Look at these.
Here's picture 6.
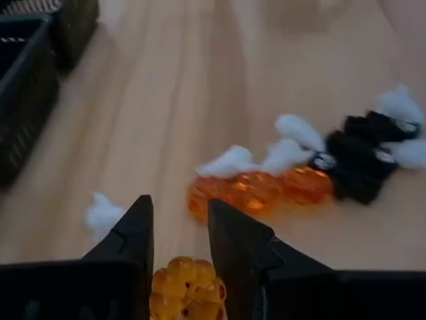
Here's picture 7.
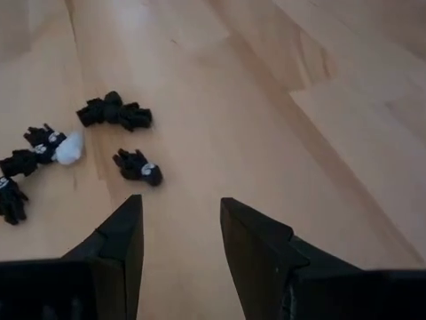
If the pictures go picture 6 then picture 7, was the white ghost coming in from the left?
no

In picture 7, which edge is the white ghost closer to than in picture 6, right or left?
left

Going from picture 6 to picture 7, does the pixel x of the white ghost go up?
no

